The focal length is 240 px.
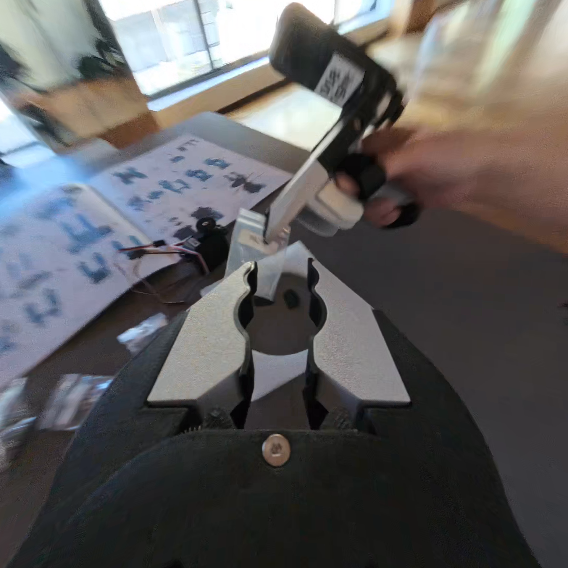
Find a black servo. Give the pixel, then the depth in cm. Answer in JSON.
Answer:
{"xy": [212, 243], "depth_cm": 24.8}

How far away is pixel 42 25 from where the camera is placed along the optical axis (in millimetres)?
1722

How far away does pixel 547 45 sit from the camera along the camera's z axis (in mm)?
3234

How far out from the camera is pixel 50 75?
6.121 ft

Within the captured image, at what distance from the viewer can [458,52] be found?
3424 millimetres

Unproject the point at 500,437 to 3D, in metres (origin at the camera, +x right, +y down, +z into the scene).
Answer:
(0.146, 0.104, 0.161)

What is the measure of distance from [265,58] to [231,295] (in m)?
4.544

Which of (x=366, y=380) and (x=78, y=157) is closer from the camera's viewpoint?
(x=366, y=380)

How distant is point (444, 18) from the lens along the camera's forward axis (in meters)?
4.352

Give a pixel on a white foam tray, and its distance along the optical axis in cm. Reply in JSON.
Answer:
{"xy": [276, 378], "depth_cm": 18.7}

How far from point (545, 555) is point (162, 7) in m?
4.121

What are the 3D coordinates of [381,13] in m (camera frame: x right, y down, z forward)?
(1.708, -4.735, 4.175)

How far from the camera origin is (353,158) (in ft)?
0.569

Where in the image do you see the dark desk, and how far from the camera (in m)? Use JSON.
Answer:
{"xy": [461, 307], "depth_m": 0.216}

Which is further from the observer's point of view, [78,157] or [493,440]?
[78,157]

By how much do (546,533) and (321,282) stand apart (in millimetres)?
194

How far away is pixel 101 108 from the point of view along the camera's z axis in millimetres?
2125

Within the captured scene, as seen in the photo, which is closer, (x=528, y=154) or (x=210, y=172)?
(x=528, y=154)

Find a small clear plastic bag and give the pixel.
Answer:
(255,245)

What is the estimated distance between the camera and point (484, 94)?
8.749 feet

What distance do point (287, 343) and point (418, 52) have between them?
542.0 cm
